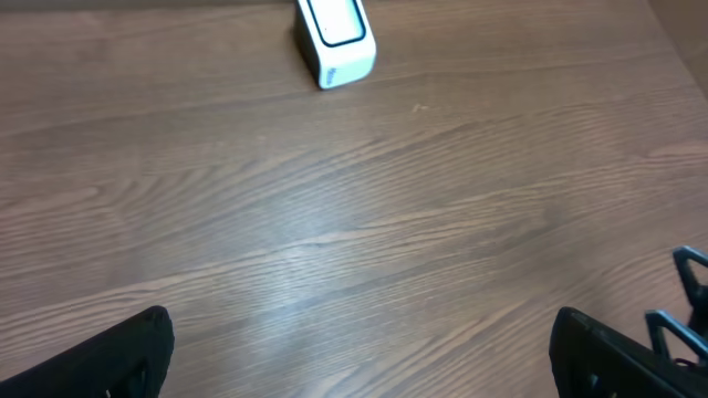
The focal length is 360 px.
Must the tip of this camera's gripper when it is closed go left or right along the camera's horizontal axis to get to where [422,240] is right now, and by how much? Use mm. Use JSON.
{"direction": "right", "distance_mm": 94}

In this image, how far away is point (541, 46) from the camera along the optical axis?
68.7cm

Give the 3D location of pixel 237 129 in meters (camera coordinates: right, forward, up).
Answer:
(-0.158, 0.480, 0.094)

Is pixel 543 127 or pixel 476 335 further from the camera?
pixel 543 127

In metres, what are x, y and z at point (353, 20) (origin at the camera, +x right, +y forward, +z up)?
(-0.003, 0.494, 0.248)

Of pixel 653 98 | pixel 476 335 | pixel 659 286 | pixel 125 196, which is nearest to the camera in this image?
pixel 125 196

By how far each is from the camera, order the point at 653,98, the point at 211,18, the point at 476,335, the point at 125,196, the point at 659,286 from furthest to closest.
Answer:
1. the point at 653,98
2. the point at 659,286
3. the point at 211,18
4. the point at 476,335
5. the point at 125,196

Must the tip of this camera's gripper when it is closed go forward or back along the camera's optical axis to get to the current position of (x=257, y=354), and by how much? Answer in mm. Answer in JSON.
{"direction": "forward", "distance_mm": 310}

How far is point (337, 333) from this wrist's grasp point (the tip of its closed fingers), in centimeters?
36.3

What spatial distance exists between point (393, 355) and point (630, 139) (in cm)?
60.6

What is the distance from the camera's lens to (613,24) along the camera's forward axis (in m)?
0.77

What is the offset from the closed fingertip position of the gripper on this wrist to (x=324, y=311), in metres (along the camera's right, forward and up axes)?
(-0.036, 0.343, -0.102)

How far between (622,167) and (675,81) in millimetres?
308

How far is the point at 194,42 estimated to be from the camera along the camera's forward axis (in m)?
0.50

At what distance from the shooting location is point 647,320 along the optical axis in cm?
33.2

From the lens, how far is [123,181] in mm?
425

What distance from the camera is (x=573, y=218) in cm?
57.9

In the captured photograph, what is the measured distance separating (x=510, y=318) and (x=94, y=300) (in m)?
0.51

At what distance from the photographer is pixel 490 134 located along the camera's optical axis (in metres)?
0.59

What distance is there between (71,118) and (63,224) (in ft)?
0.44

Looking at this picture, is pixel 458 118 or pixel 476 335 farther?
pixel 458 118

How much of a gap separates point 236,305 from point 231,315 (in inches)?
0.46

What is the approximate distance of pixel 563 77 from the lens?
676 mm

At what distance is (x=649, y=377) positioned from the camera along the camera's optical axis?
6.2cm

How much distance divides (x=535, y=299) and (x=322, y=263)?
1.035 ft

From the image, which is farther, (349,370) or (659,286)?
(659,286)

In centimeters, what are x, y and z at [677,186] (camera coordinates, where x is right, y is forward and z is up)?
(60.3, 66.5, 2.6)
